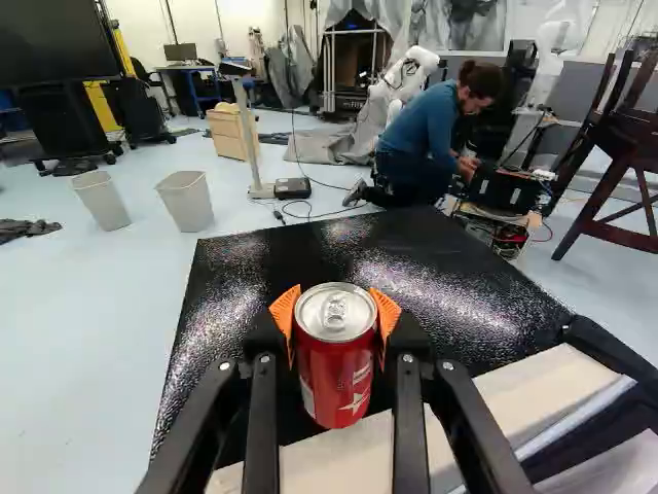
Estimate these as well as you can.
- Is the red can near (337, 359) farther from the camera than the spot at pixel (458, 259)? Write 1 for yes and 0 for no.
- 0
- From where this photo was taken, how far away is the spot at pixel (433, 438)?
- The camera is 20.3 centimeters from the spot at pixel (433, 438).
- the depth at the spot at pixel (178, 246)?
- Around 177.4 centimeters.
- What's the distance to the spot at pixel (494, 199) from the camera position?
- The camera is 137.6 centimeters from the spot at pixel (494, 199).
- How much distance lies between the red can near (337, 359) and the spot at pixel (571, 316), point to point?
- Estimated: 32.2 centimeters.
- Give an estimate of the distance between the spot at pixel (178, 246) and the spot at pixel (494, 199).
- Close to 209.6 centimeters.
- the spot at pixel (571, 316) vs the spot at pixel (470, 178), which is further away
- The spot at pixel (470, 178), it's more distant.
